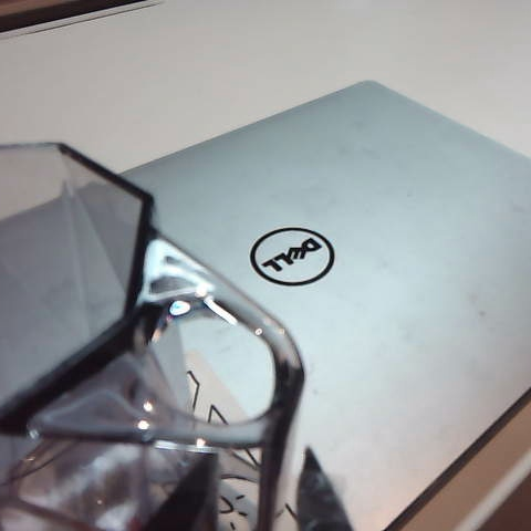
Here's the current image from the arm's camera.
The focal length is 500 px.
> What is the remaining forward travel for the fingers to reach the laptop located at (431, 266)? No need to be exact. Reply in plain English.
Only counting the approach direction, the laptop located at (431, 266) is forward of the fingertip plane by 6 in.
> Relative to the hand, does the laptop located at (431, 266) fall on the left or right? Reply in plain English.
From the hand's current position, the laptop located at (431, 266) is to the right.
